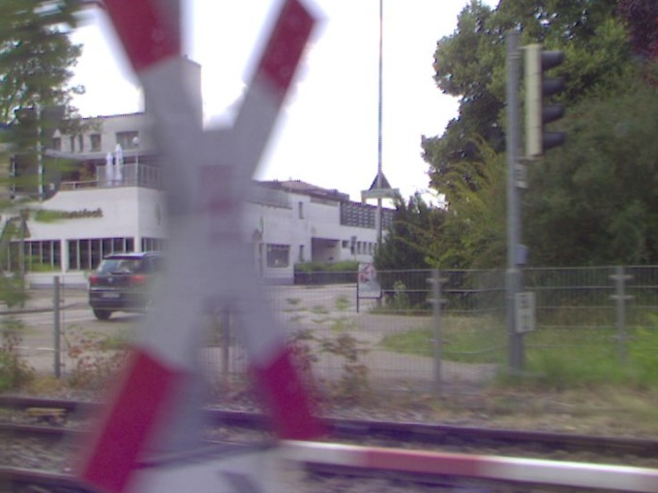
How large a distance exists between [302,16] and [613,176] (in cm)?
1300

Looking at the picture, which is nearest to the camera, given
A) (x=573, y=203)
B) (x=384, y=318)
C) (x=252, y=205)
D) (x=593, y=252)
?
(x=252, y=205)

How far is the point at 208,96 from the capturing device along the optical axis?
2162mm

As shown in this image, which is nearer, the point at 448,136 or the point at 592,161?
the point at 592,161

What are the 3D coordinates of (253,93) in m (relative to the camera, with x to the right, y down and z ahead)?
(-0.18, -0.34, 2.23)

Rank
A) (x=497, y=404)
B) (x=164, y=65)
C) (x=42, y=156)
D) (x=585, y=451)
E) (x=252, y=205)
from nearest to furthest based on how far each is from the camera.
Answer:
(x=164, y=65)
(x=252, y=205)
(x=42, y=156)
(x=585, y=451)
(x=497, y=404)

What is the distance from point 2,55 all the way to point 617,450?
6.15 meters

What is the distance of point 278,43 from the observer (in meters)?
2.31

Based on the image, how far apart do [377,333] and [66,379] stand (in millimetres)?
7594

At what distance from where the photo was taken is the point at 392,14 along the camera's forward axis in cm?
236

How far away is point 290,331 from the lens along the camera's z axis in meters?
2.33

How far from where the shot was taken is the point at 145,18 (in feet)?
6.57

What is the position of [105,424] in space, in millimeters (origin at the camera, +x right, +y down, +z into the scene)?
(-2262, 1736, 9420)

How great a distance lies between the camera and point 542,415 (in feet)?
29.3

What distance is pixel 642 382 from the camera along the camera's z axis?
9.26m

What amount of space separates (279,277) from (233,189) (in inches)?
11.5

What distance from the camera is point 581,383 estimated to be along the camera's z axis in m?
9.56

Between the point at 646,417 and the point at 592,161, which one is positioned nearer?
the point at 646,417

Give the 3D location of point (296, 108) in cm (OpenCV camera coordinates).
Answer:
(-8, -33, 236)

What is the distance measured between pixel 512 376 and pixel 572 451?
2.30m

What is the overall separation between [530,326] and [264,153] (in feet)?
27.3

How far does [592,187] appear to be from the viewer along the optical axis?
591 inches
